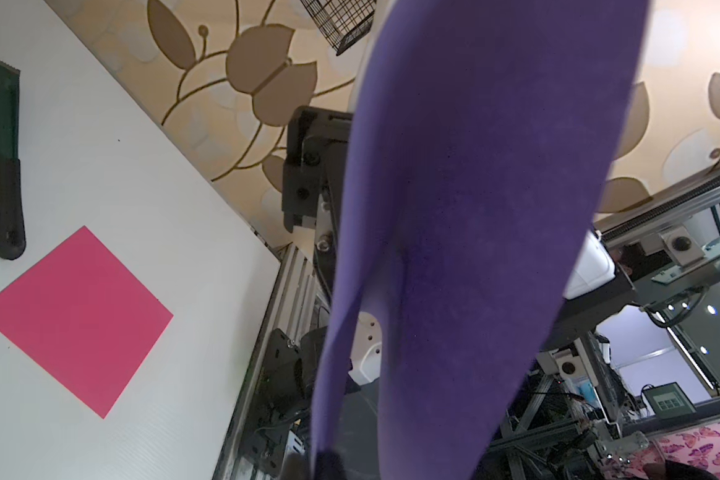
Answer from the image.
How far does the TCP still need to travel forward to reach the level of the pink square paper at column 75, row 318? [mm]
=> 284
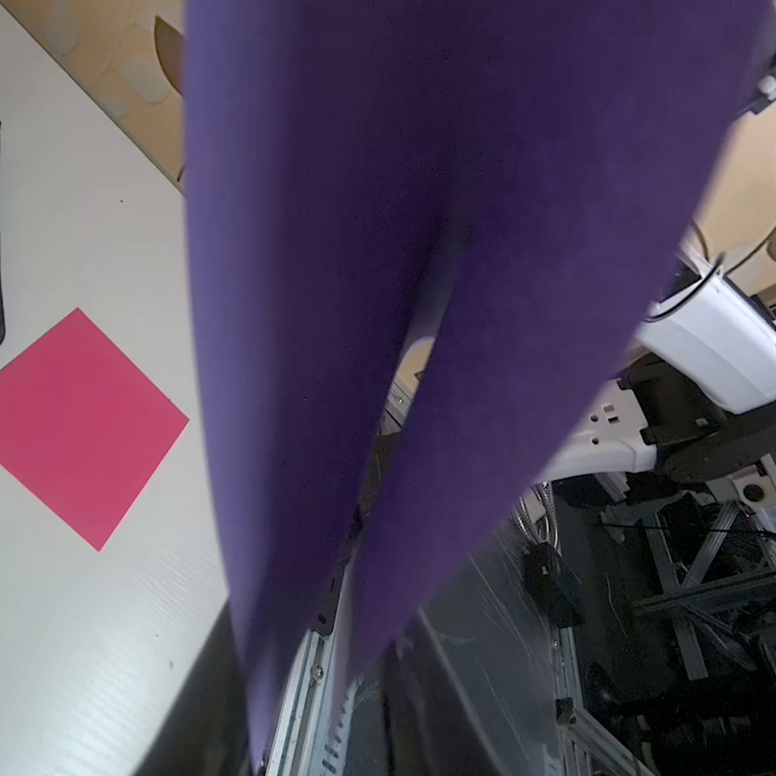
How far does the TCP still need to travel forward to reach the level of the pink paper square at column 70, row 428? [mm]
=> 291
